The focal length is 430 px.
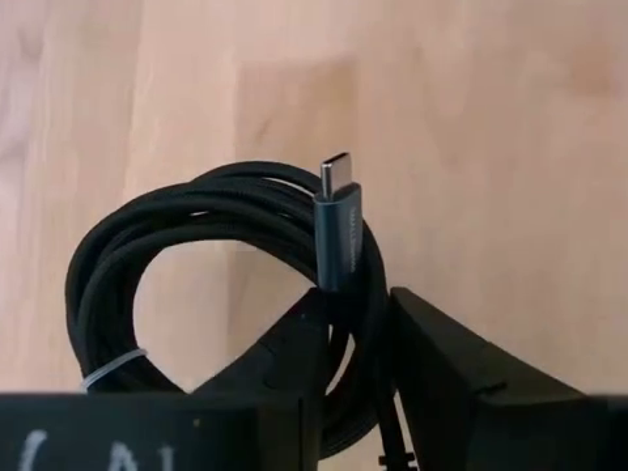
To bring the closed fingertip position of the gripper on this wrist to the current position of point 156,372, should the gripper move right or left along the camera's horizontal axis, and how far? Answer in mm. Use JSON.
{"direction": "left", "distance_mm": 54}

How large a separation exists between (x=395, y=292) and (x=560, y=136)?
0.300 feet

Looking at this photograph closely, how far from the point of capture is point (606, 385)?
12.8 centimetres

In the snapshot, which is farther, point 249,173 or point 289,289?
point 289,289

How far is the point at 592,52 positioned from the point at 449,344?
136mm

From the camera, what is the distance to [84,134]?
0.583ft

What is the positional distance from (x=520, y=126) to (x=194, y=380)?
0.478ft

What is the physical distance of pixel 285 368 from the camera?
0.216 ft

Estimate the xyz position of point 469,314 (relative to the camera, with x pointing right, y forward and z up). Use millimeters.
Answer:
(51, 139, -26)

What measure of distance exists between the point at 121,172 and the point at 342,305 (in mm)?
118

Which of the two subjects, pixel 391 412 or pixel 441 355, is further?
pixel 391 412

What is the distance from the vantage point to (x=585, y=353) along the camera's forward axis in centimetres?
13.1

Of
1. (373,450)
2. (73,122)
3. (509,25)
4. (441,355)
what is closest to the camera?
(441,355)

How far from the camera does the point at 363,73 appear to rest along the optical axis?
6.36 inches

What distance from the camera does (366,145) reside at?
156 mm

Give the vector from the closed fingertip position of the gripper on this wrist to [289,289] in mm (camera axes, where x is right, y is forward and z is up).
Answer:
(-21, 41, 1)

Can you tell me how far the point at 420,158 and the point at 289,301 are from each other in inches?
2.71

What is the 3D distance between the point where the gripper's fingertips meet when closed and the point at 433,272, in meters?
0.045

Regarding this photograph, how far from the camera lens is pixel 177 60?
0.580ft

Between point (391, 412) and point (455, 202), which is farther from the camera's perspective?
point (455, 202)

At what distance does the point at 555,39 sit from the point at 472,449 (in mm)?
151

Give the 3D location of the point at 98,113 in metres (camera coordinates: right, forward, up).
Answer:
(-0.090, 0.178, 0.051)

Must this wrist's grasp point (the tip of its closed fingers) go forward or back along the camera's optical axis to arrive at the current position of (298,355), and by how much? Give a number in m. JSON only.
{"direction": "back", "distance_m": 0.039}

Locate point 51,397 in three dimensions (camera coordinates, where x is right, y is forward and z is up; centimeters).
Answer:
(-2.3, 3.7, -1.4)

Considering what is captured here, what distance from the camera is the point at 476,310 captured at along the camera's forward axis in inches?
5.46

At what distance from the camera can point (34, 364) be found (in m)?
0.162

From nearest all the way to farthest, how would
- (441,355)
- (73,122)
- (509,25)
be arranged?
(441,355) < (509,25) < (73,122)
